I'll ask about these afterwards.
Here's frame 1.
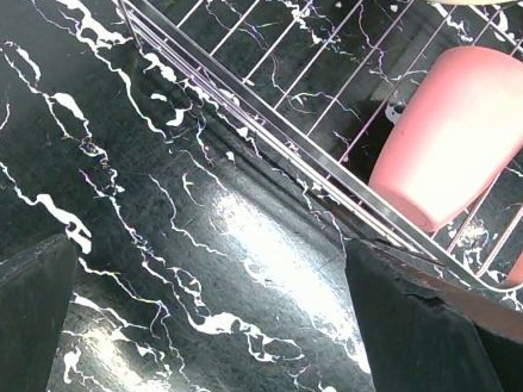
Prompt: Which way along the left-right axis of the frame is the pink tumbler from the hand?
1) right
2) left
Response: 1) right

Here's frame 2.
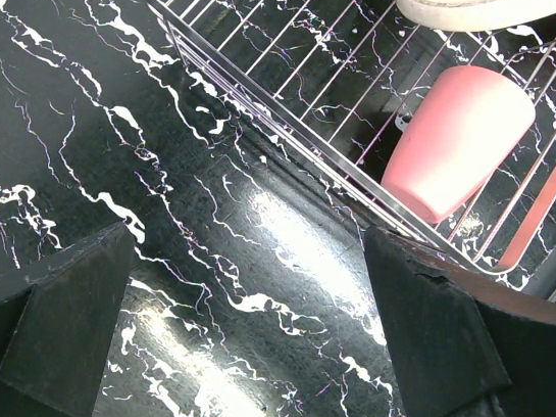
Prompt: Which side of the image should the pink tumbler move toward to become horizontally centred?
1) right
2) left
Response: 2) left

